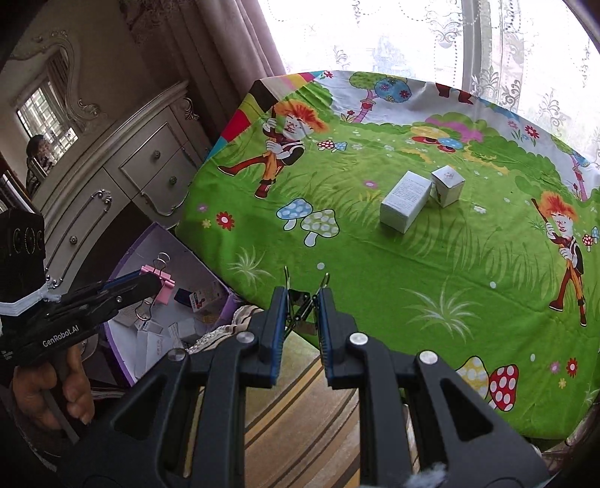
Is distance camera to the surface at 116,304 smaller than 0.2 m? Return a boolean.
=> True
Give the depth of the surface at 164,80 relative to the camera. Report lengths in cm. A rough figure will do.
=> Roughly 72 cm.
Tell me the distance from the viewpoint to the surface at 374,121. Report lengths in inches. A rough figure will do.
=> It's 19 in away.
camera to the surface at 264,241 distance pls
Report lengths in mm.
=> 332 mm.
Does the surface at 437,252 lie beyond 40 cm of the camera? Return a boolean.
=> False
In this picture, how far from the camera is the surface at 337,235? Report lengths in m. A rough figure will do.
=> Its depth is about 0.31 m.
